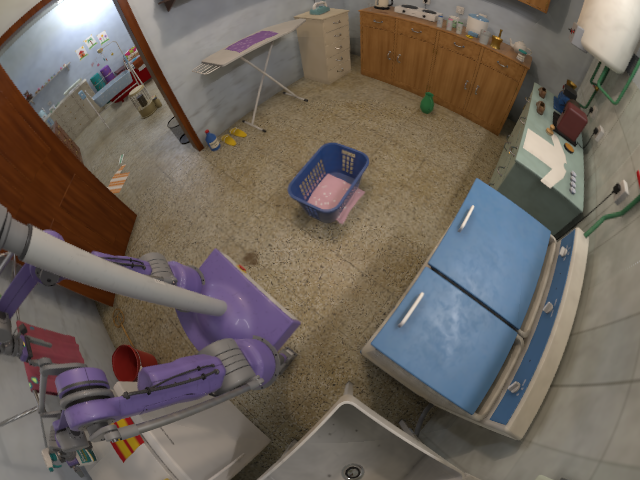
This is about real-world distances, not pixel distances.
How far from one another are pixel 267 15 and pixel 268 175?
173.5 centimetres

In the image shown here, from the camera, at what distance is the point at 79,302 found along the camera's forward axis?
150.9 cm

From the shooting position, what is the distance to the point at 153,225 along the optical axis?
6.667 feet

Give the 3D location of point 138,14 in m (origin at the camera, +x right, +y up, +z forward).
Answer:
(-1.344, 1.670, 1.041)

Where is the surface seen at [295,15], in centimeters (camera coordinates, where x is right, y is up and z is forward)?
(-27.1, 248.2, 209.4)

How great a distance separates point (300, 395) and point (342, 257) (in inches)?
36.74

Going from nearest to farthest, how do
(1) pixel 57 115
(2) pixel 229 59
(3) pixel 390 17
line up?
(2) pixel 229 59 → (3) pixel 390 17 → (1) pixel 57 115

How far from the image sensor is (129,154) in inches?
103.35

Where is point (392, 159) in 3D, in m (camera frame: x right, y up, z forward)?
(0.615, 0.683, 2.066)

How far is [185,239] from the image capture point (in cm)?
192.2

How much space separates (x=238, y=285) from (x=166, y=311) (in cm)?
131.9

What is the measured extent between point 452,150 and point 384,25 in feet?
4.967

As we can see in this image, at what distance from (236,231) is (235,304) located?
1.250 metres

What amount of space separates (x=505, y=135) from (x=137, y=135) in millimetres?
4635

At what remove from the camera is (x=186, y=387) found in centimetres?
38.4

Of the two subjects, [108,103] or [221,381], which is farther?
[108,103]

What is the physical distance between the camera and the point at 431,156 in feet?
6.729

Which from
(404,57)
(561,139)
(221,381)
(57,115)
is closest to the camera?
(221,381)

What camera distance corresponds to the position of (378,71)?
2.556 meters

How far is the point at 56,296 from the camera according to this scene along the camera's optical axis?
1244 mm

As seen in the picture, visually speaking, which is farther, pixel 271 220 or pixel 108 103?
pixel 108 103

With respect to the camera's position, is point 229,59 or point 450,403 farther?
point 229,59

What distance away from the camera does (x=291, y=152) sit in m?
2.210
